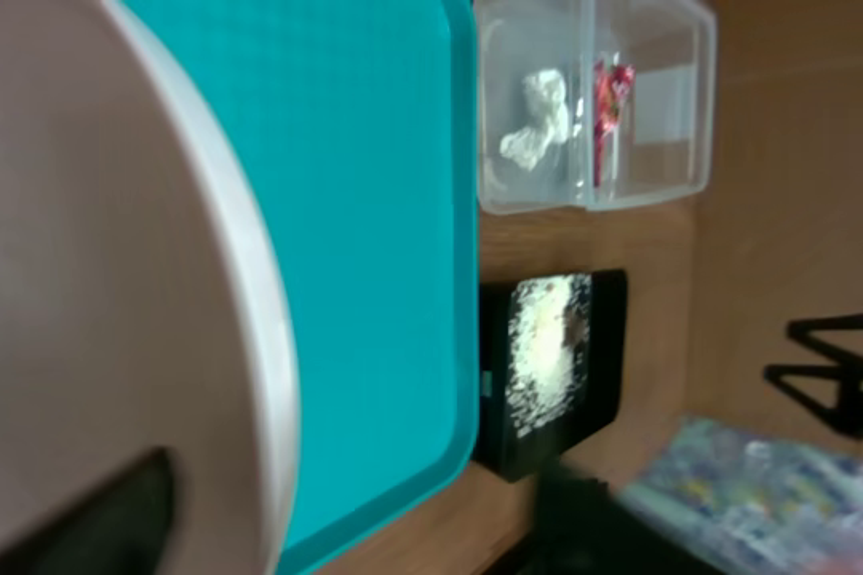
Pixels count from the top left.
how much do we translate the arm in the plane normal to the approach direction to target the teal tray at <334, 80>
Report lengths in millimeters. The offset is 14 millimeters left and 46 millimeters up.
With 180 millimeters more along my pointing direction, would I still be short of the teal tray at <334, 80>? yep
